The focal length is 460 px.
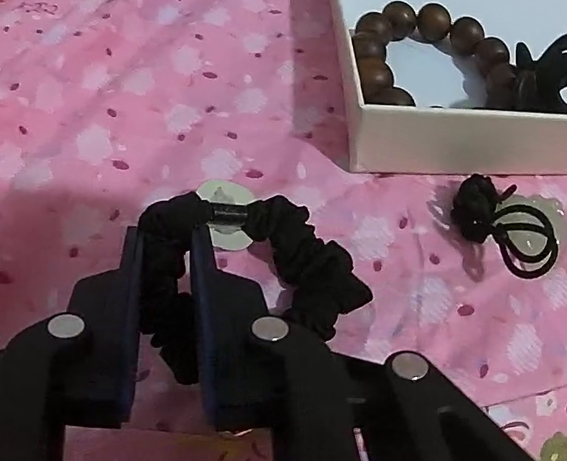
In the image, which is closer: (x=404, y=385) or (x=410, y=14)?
(x=404, y=385)

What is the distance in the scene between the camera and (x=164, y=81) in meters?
0.188

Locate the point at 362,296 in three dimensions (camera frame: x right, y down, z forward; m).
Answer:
(0.023, 0.020, 0.131)

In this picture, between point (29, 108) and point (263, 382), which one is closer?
point (263, 382)

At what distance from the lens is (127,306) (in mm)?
83

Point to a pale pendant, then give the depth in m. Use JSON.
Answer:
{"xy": [520, 238], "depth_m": 0.150}

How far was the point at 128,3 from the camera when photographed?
22.2 centimetres

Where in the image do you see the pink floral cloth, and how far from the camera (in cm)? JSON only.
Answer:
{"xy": [34, 117], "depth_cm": 17.0}

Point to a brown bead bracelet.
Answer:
[410, 28]

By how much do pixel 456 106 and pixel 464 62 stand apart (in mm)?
36

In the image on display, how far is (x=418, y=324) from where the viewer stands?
5.45 inches

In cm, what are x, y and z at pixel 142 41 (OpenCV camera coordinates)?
(-6.8, -9.3, 20.4)

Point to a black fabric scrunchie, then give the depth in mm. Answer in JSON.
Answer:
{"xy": [314, 272], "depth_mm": 126}

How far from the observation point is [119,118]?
0.563 feet

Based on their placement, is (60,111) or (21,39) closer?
(60,111)

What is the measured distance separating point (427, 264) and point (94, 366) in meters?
0.113

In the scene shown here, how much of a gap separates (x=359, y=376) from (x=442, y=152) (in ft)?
0.351

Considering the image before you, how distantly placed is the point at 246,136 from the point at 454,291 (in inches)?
3.94

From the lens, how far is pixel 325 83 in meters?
0.199

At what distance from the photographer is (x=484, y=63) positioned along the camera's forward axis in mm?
189

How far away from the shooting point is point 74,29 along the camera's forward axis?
20.9 centimetres
